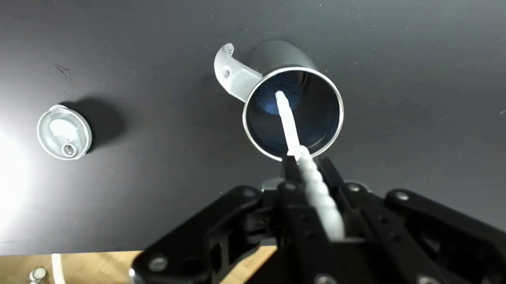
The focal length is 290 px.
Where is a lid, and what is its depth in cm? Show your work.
Location: (65, 132)
Edge pixels: (39, 119), (89, 148)
Span in the image = sqrt((89 - 39)**2 + (148 - 119)**2) = 58 px
Physical span ~ 9.4 cm
Distance = focal length * physical span / span in the image = 290 * 9.4 / 58 = 47.0 cm
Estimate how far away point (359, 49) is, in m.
0.448
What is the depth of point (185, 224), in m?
0.101
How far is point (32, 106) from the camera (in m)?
0.488
